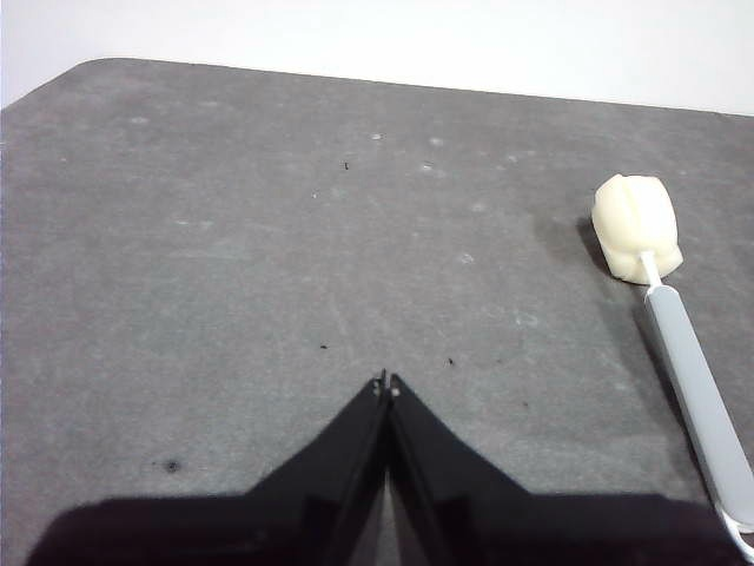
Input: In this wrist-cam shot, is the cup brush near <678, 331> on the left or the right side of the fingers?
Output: right
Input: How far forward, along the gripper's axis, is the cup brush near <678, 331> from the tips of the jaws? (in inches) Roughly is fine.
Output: 7 inches
